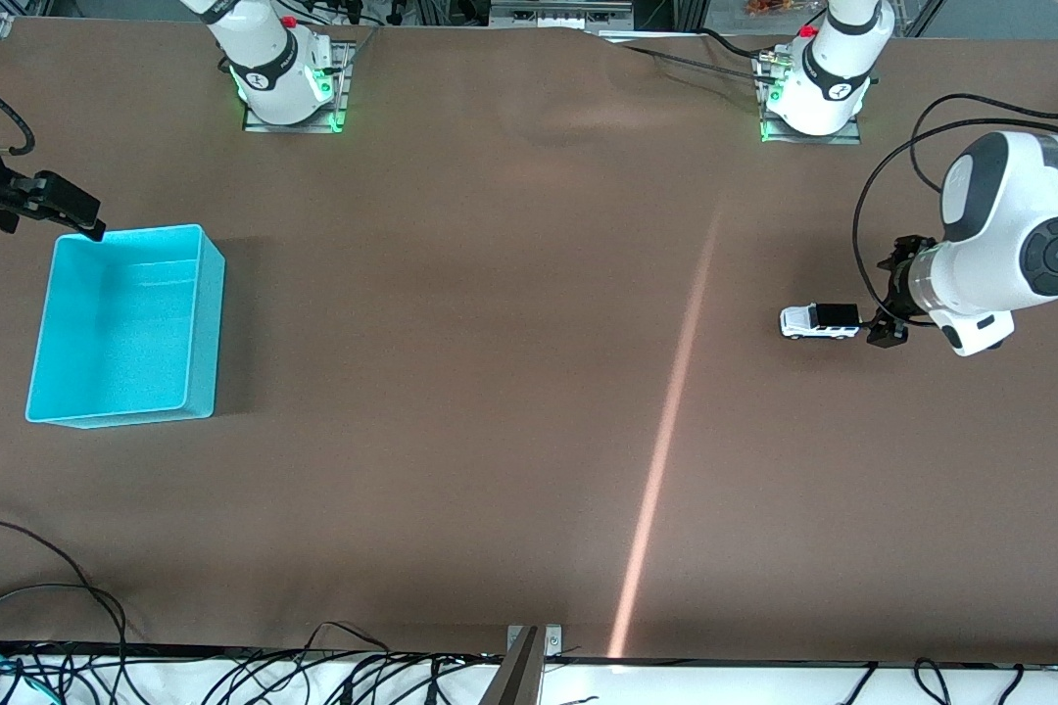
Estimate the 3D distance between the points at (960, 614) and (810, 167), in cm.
80.0
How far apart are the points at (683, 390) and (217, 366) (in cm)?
79.4
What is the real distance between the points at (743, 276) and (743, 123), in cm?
32.7
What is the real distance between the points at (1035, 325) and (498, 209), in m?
0.980
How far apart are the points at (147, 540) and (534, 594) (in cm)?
61.4
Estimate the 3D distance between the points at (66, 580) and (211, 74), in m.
0.956
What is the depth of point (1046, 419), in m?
1.070
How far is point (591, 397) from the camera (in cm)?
107.9
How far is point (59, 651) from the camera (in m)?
0.959
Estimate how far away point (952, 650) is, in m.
0.958
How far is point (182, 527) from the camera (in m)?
1.012
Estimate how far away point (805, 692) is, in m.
0.943
